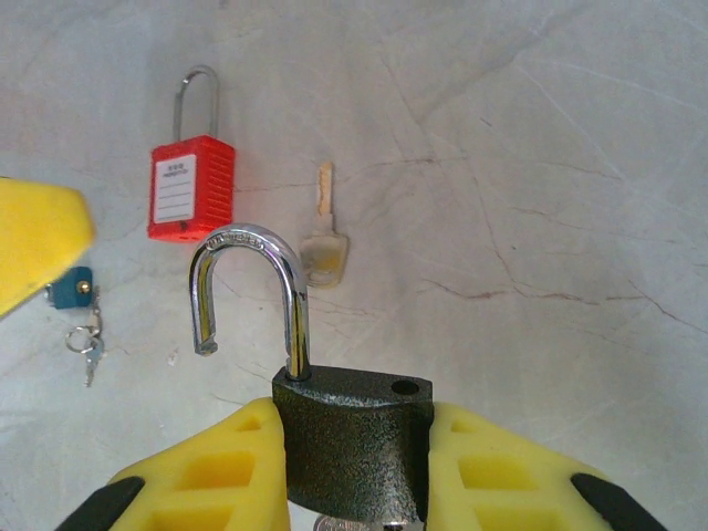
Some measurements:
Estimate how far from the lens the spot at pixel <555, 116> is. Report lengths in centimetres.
14cm

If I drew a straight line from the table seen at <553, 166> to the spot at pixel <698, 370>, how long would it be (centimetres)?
7cm

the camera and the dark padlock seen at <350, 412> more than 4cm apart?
yes

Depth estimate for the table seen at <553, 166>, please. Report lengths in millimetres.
141mm

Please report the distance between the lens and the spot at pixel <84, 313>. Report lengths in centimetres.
26cm

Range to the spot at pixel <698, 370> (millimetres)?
119mm

